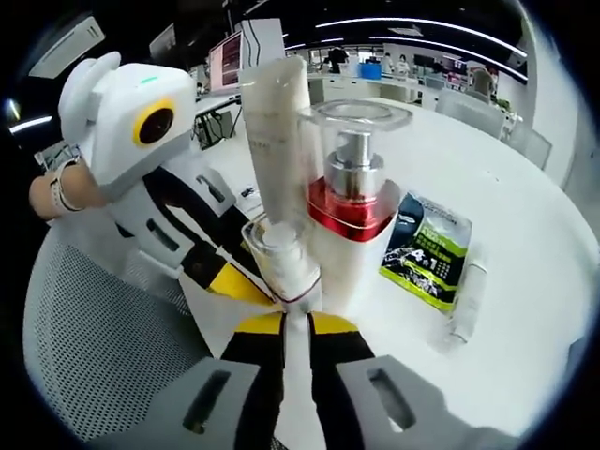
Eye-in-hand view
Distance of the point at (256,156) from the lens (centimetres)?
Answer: 11.0
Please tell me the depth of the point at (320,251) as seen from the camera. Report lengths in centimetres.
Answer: 9.6
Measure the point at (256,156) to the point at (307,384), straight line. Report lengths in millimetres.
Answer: 177
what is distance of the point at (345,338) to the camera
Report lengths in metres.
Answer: 0.076
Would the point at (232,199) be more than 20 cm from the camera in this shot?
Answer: no
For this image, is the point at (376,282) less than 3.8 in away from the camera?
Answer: no
